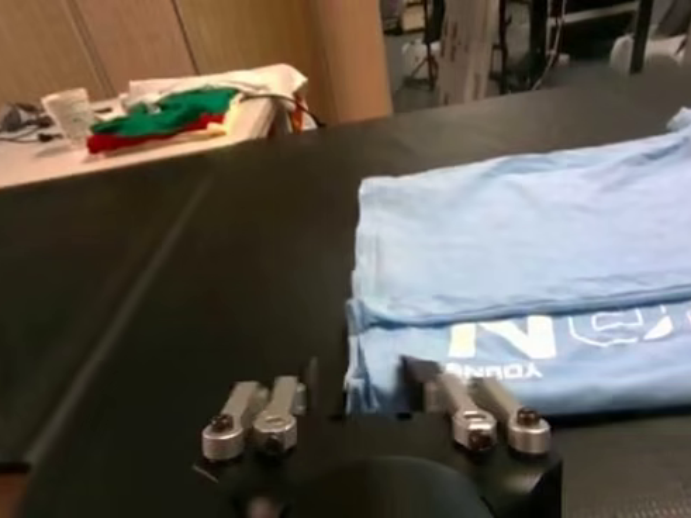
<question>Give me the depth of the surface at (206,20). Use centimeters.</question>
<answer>163.8 cm</answer>
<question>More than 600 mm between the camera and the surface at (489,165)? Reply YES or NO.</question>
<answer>NO</answer>
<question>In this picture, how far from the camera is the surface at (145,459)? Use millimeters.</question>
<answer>264 mm</answer>
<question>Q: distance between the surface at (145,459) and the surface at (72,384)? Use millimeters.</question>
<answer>105 mm</answer>
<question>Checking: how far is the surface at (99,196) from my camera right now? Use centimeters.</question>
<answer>62.1 cm</answer>
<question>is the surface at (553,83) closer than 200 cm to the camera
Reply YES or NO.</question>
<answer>NO</answer>
